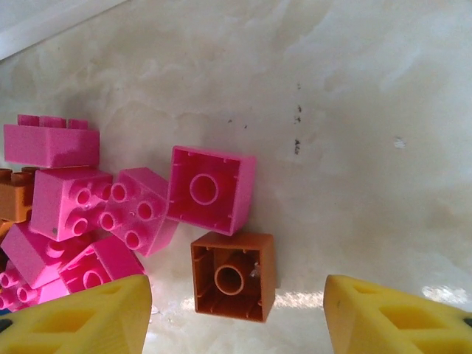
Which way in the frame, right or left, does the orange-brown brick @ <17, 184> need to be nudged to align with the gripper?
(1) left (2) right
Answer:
(2)
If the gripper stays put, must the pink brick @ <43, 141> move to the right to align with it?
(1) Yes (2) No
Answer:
(1)
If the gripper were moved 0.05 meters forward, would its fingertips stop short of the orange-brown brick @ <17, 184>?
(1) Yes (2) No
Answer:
(1)
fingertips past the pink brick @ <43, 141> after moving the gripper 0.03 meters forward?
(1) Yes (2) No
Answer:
(2)
